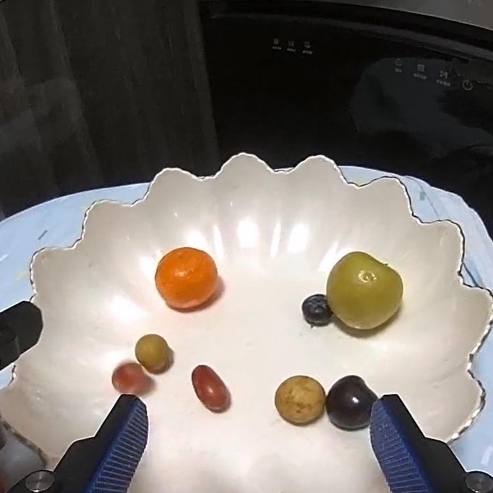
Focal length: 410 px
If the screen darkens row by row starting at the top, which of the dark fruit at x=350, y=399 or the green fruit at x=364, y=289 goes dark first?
the green fruit
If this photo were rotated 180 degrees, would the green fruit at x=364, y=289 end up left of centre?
yes
